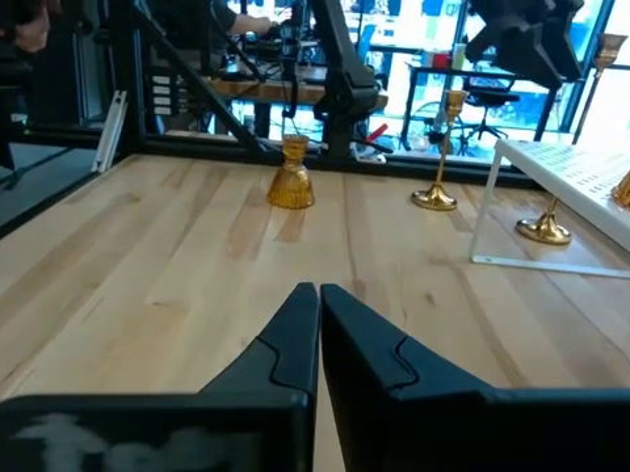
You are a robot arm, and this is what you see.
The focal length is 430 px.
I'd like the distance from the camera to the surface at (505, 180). Around 747 mm.
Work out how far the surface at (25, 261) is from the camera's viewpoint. 402 mm or so.
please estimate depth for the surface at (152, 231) Around 485 mm.
